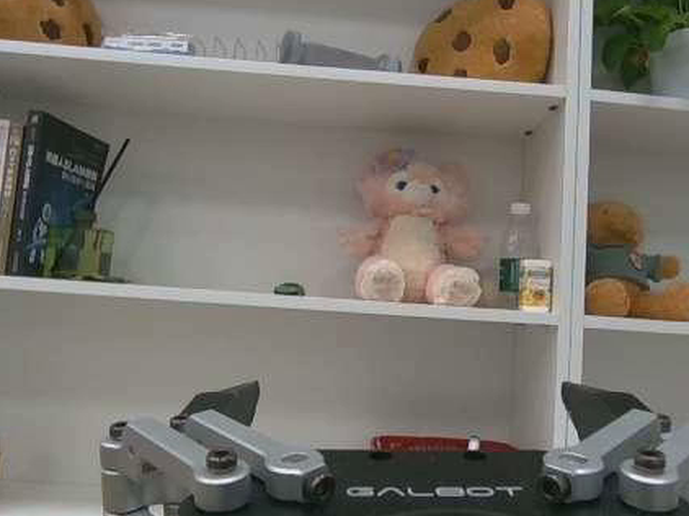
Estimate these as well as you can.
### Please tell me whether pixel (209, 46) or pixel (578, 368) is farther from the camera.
pixel (209, 46)

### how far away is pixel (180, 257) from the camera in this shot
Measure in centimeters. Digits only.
116.6

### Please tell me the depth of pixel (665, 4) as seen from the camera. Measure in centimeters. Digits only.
100.1

